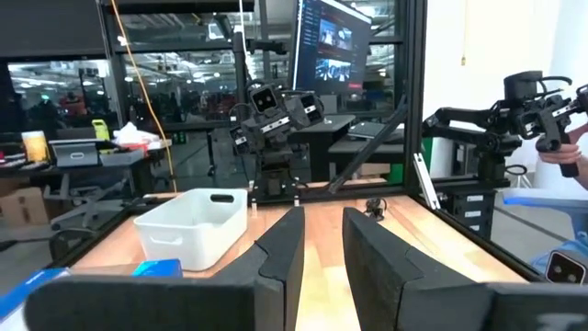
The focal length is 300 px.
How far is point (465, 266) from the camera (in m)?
0.477
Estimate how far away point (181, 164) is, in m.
3.395
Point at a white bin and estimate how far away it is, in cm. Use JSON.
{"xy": [190, 229], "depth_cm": 48.3}
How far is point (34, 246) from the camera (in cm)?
233.2
